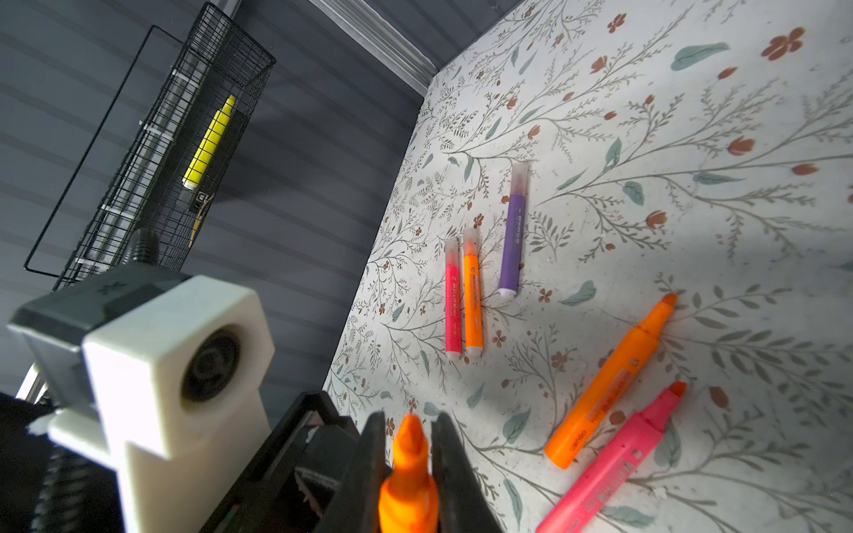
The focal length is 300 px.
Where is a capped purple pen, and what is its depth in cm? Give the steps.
Position in the image: (512, 236)
Opposite edges: (507, 297), (522, 162)
Size in pixels = √((522 - 507)² + (297 - 162)²) = 136 px
True size ≈ 13.4 cm
Depth = focal length · true size / size in pixels = 300 · 13.4 / 136 = 29.6 cm
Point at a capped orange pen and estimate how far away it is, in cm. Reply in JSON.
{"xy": [473, 300], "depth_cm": 29.4}
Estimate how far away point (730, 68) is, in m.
0.190
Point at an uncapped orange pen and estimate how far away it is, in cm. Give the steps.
Position in the image: (609, 383)
Opposite edges: (553, 462), (676, 295)
Size in pixels = √((676 - 553)² + (462 - 295)²) = 207 px
True size ≈ 11.8 cm
Depth = focal length · true size / size in pixels = 300 · 11.8 / 207 = 17.1 cm
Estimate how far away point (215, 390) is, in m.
0.083
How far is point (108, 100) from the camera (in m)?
0.430
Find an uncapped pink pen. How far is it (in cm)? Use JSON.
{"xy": [613, 461], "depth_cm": 16.2}
